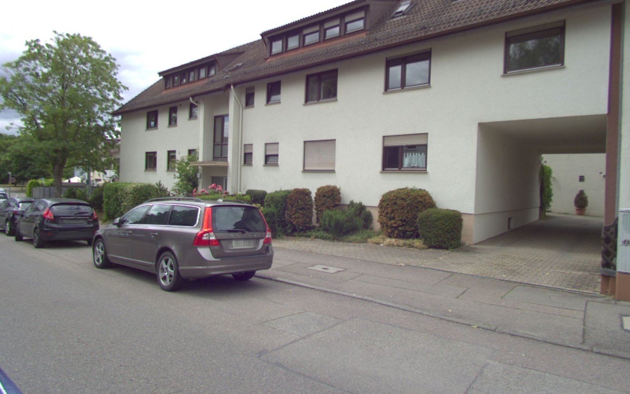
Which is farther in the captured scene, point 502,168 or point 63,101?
point 63,101

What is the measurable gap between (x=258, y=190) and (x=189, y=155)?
7116mm

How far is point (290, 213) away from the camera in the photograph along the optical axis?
1417cm

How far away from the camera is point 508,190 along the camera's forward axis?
1453cm

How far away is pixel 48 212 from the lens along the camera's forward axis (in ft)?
35.7

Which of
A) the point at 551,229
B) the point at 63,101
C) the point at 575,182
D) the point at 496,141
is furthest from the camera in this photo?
the point at 63,101

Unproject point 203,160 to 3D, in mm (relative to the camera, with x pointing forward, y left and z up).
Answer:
(19856, 5903, 1849)

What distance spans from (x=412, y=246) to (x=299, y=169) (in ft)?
20.9

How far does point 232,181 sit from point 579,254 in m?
13.6

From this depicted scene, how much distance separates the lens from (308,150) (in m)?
15.9

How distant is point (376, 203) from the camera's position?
1380 centimetres

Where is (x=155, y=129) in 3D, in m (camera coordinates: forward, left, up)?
(25.11, 10.76, 4.39)

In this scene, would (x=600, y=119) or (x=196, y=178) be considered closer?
(x=600, y=119)

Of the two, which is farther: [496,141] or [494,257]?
[496,141]

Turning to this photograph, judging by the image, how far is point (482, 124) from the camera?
11.8 meters

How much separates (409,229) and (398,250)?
0.98 m

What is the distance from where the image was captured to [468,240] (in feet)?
39.0

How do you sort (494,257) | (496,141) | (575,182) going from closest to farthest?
(494,257)
(496,141)
(575,182)

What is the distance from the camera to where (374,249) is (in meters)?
11.5

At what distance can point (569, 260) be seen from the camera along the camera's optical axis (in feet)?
32.6

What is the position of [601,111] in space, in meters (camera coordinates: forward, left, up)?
(9.80, -7.09, 2.08)

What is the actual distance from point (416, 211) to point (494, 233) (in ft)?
11.5

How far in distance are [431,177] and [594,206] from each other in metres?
16.1
